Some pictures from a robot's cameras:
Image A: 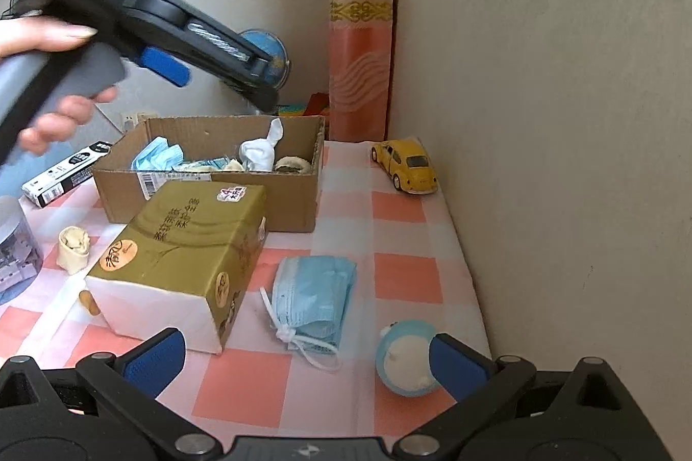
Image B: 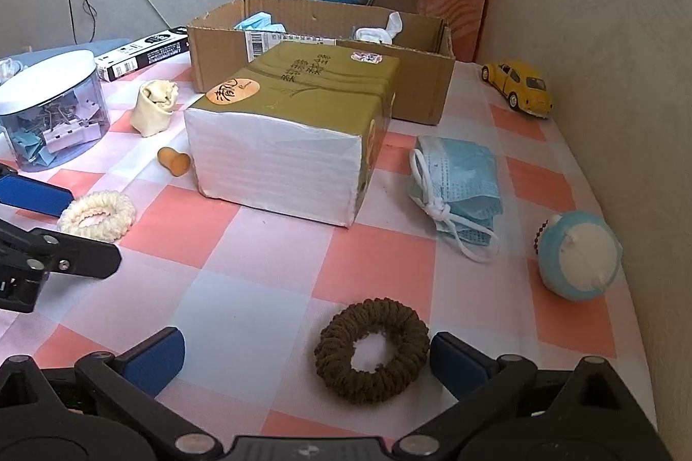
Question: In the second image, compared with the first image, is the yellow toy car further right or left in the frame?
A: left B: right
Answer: B

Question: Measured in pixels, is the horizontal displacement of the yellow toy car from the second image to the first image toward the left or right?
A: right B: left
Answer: B

